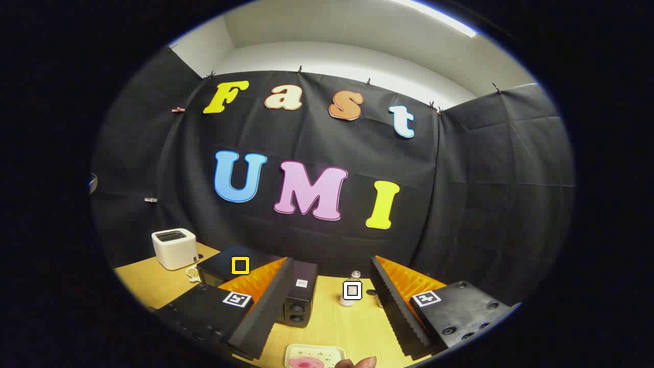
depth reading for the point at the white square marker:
18 inches
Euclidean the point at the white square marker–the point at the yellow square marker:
14 inches
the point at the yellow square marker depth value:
15 inches
